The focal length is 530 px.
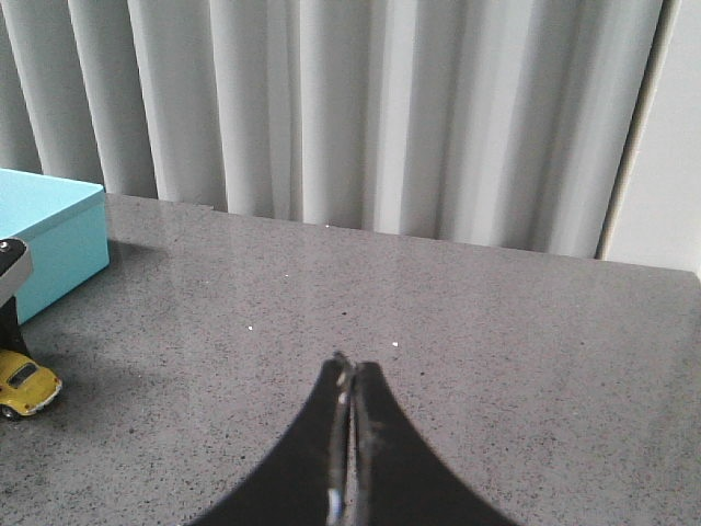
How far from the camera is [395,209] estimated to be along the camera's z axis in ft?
2.486

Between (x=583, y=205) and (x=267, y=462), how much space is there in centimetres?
70.1

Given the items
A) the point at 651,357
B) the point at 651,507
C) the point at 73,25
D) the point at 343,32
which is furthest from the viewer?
the point at 73,25

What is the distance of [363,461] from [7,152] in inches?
40.97

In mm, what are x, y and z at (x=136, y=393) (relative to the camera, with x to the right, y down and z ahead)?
(-196, 128, 485)

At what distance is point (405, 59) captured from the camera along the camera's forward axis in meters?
0.661

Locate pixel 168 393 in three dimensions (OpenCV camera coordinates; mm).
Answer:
(-168, 128, 486)

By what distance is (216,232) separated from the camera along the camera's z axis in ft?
2.513

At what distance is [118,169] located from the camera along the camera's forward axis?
863 millimetres

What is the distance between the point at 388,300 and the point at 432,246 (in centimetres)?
15.6

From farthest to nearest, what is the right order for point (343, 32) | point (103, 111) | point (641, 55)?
1. point (103, 111)
2. point (343, 32)
3. point (641, 55)

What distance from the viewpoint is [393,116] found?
70.1 centimetres

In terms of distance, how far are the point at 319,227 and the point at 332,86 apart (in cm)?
20.3

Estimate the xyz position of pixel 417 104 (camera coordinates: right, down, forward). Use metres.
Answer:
(0.081, -0.187, 0.686)

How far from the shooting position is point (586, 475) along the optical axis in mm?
421

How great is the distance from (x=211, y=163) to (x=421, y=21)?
38.3cm

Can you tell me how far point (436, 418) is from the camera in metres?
0.469

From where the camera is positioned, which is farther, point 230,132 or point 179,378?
point 230,132

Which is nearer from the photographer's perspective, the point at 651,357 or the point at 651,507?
the point at 651,507

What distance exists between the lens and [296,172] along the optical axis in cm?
79.2

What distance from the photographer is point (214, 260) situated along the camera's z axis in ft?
2.284

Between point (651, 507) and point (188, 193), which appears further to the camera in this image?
point (188, 193)
